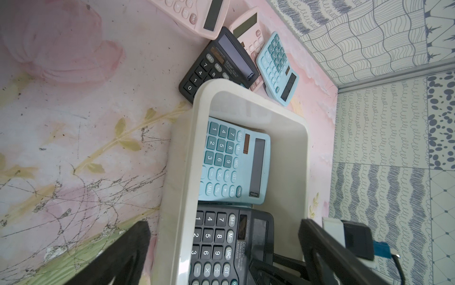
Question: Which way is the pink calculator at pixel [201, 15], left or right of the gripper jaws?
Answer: Left.

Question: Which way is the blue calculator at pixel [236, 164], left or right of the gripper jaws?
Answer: Right.

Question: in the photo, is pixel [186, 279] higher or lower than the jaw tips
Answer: Lower.

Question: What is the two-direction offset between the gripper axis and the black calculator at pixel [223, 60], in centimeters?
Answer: 0.2 centimeters to the left, then 7.4 centimeters up.

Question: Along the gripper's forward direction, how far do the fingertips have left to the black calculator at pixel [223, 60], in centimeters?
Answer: Around 28.3 centimeters.

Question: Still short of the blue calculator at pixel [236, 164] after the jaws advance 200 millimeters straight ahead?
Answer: No.

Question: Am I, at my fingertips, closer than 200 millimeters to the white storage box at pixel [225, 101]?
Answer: Yes.

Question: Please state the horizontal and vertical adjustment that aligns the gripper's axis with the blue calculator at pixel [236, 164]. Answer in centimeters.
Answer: 2.0 centimeters to the right, then 7.0 centimeters down.

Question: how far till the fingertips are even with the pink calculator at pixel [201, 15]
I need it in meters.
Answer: Around 0.286 meters.

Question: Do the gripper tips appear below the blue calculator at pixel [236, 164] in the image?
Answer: Yes.

